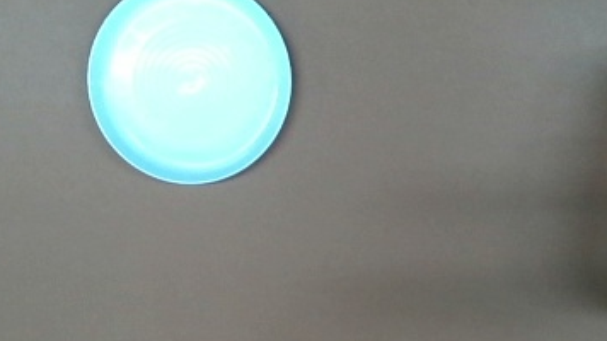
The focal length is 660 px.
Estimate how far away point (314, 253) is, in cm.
63.6
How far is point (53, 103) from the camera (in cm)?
61.8
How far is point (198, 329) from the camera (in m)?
0.65
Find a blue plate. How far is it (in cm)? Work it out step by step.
Pixel: (188, 63)
Opposite edges: (87, 80), (290, 80)
Apparent size = 290 - 87 = 203 px
True size ≈ 18.3 cm
Distance from the camera = focal length * true size / apparent size = 660 * 18.3 / 203 = 59.5 cm
